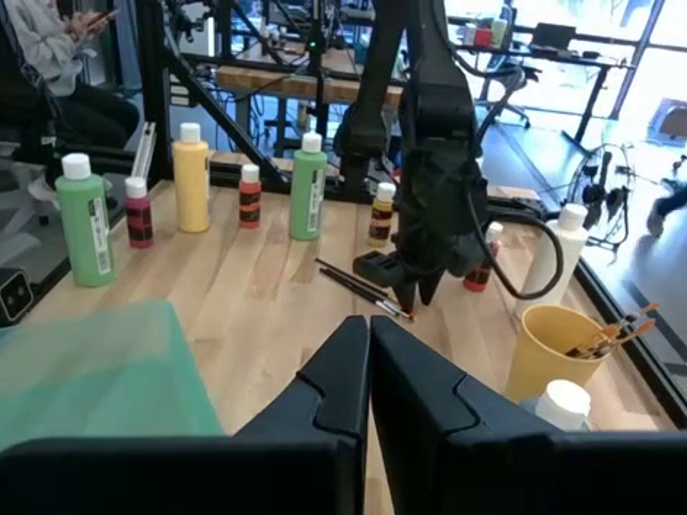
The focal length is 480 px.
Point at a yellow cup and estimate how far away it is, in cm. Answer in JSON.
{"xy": [557, 327], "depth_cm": 47.7}
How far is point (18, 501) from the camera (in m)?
0.036
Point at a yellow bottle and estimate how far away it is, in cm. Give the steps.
Position in the image: (191, 161)
Opposite edges: (188, 123), (194, 230)
Size in pixels = sqrt((194 - 188)^2 + (230 - 123)^2) = 107 px
Actual size ≈ 15.9 cm
Distance from the camera = focal length * actual size / size in pixels = 480 * 15.9 / 107 = 71.3 cm
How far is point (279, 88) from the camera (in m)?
1.769
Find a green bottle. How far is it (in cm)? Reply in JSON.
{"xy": [80, 187], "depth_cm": 53.3}
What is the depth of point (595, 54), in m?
3.684
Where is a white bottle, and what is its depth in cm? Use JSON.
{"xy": [563, 407], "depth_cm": 36.7}
